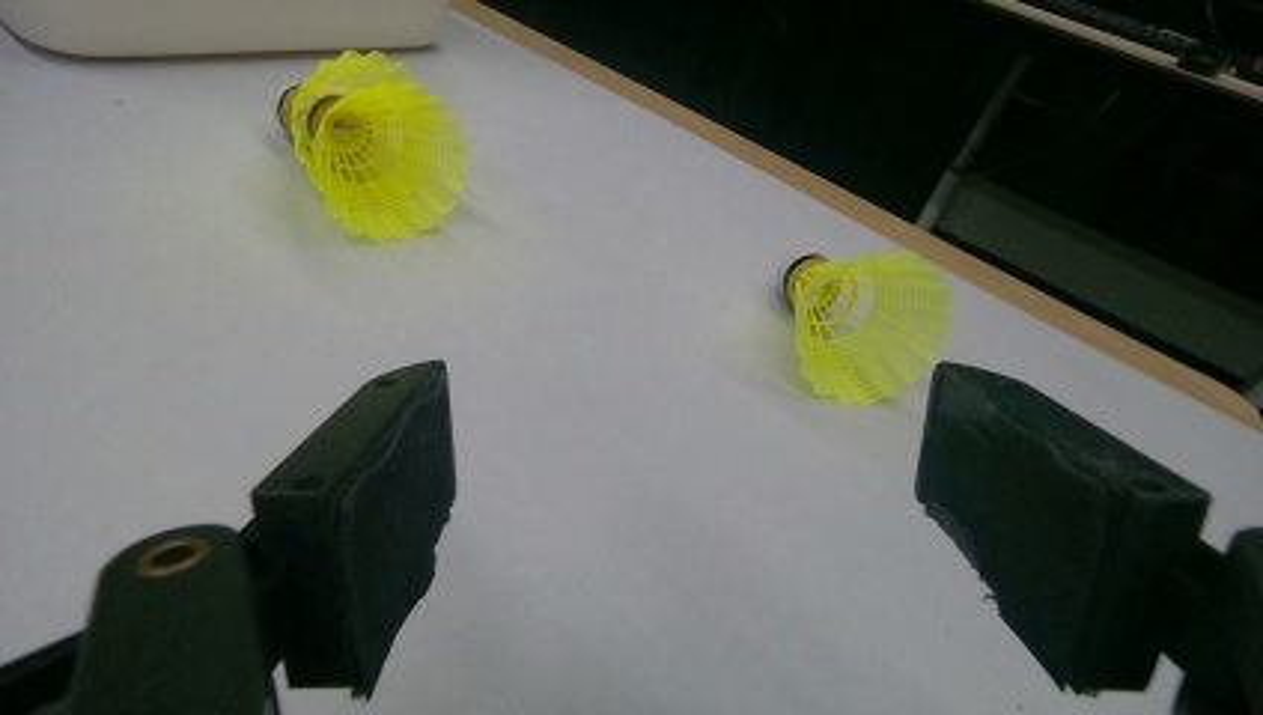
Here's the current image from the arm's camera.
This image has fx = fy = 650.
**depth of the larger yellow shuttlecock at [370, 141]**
Approximately 0.29m.

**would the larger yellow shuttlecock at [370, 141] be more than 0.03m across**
Yes.

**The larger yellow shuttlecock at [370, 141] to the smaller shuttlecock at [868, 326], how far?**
Approximately 0.24m.

